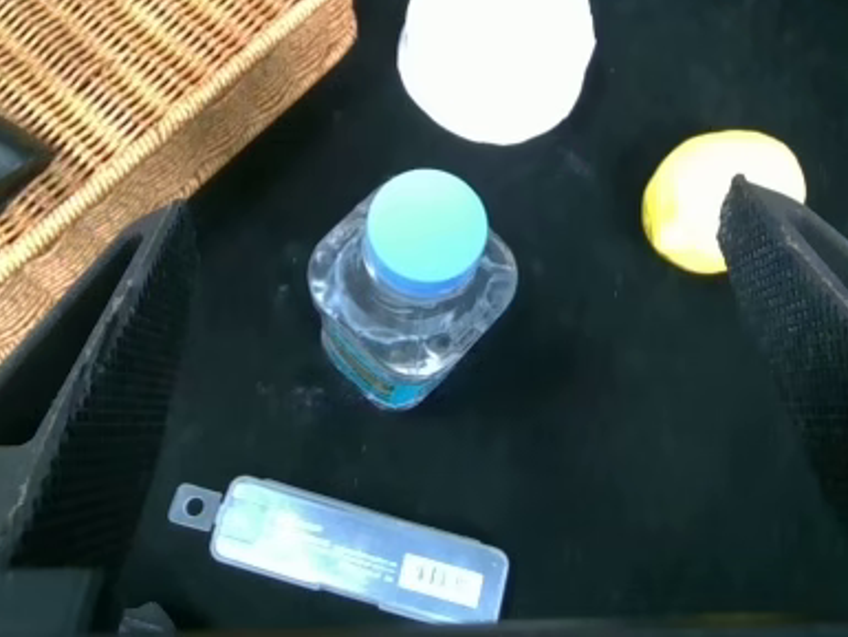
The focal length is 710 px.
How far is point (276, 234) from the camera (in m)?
0.350
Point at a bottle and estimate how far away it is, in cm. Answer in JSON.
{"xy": [410, 272], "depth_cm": 18.0}
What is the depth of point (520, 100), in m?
0.353
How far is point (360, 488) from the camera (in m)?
0.316
